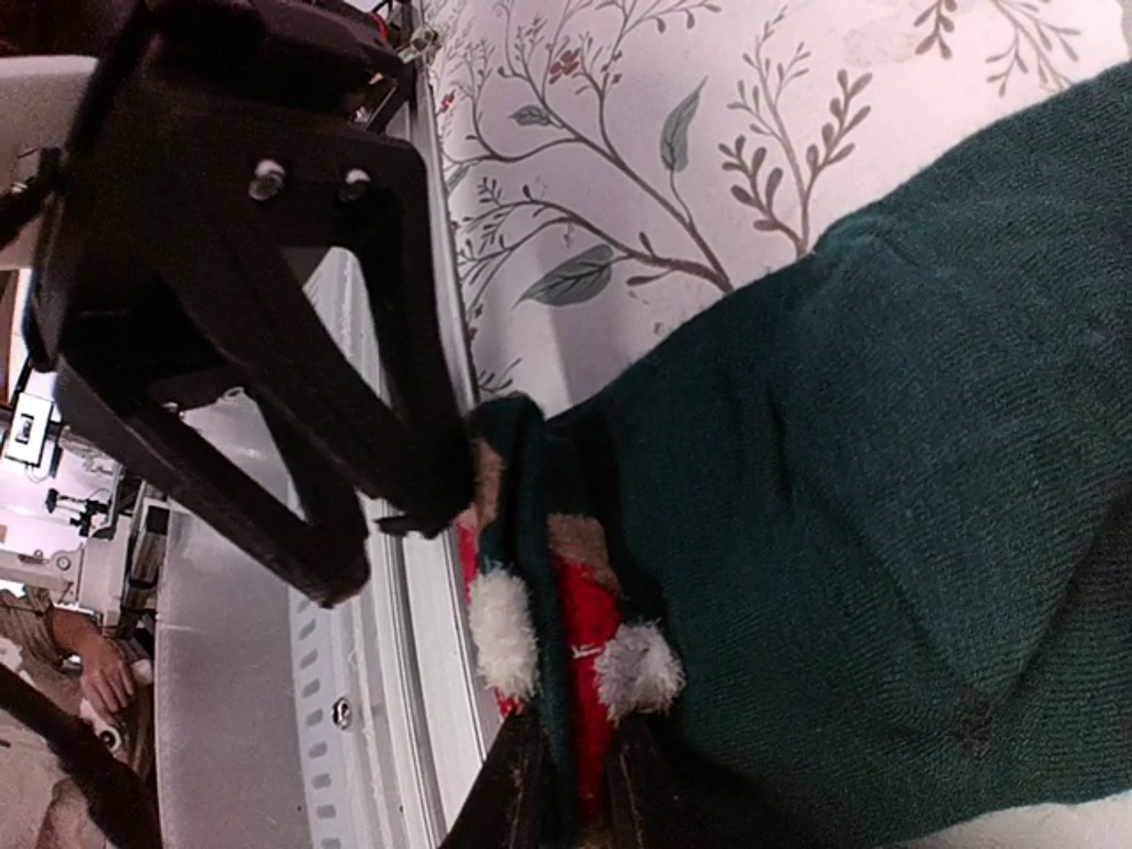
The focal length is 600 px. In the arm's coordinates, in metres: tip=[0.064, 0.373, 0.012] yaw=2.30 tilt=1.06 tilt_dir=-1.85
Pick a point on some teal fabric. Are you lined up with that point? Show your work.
Teal fabric: pixel (858, 485)
Going straight down, the gripper lands at: (612, 723)
Error right in the image ≈ 0.055 m
Error up in the image ≈ 0.030 m
Image right, in the arm's axes = (cos(yaw), sin(yaw)) = (cos(2.30), sin(2.30)) = (-0.666, 0.746)
Image up, in the arm's axes = (-sin(yaw), cos(yaw)) = (-0.746, -0.666)
Move = error right × image right + error up × image up = 0.055 × (-0.666, 0.746) + 0.030 × (-0.746, -0.666) = (-0.059, 0.021) m
New position = tip + move = (0.064, 0.373) + (-0.059, 0.021) = (0.005, 0.394) m
Length of the move = √((-0.059)² + 0.021²) = 0.063 m
Lined up (within 0.02 m)? 0.063 ≥ 0.02, so no
